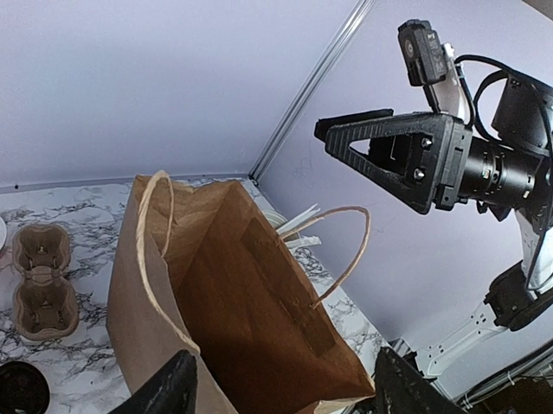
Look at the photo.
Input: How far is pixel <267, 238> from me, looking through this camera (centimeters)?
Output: 29.0 centimeters
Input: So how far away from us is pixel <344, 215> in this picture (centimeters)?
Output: 84.1 centimeters
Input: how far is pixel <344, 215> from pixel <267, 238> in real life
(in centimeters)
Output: 58.9 centimeters
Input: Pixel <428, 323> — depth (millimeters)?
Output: 684 millimeters
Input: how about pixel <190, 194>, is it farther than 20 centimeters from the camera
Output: yes
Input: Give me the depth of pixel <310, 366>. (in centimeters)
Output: 25.4 centimeters
